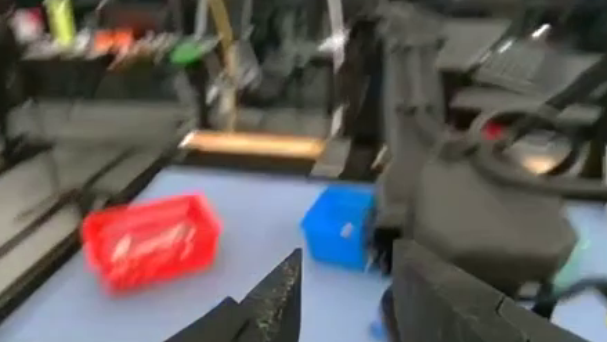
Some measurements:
depth reading for point (50, 97): 3.76 metres
depth reading for point (217, 258): 0.59 metres
depth reading for point (7, 212): 2.28 metres
depth reading for point (255, 36): 3.44 metres
depth reading for point (436, 168): 0.20 metres
depth reading for point (32, 274): 0.53 metres
point (62, 147) z-depth: 3.04 metres
distance point (7, 212) to point (32, 274): 2.13 metres
